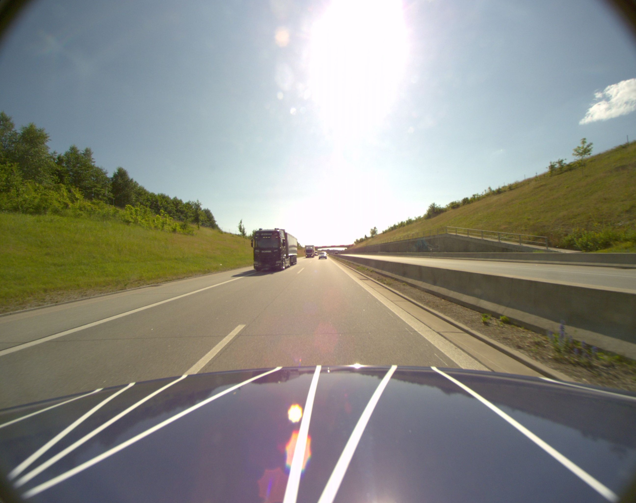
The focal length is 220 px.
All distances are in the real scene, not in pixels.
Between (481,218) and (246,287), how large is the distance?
39.5 metres

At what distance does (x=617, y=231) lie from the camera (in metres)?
16.5

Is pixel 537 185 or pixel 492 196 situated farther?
pixel 492 196

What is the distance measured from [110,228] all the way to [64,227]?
4.40m

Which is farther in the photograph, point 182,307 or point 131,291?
point 131,291

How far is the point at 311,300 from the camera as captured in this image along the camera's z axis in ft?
24.9

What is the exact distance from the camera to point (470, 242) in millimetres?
28104

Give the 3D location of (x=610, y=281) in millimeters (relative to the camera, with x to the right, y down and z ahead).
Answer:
(11024, 1044, 8462)

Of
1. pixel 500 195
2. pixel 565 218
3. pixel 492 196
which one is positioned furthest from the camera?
pixel 492 196

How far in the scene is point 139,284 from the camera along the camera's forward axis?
12.8 meters

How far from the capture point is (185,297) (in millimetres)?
8992

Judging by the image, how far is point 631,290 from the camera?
6819mm

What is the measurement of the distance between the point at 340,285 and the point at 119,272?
13.0 m

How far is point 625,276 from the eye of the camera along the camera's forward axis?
31.2 feet

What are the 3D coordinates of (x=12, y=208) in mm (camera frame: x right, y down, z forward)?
(-21009, -3103, 15319)

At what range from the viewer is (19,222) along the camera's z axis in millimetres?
14199

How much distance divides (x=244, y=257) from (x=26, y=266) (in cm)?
2626

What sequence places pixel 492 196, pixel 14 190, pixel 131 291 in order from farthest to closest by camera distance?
pixel 492 196
pixel 14 190
pixel 131 291

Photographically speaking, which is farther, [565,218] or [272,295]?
[565,218]

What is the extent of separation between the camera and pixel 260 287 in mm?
10981

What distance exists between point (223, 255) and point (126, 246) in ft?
47.1

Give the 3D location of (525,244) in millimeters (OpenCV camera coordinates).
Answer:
(19699, -907, 21297)

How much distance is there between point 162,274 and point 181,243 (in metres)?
12.9
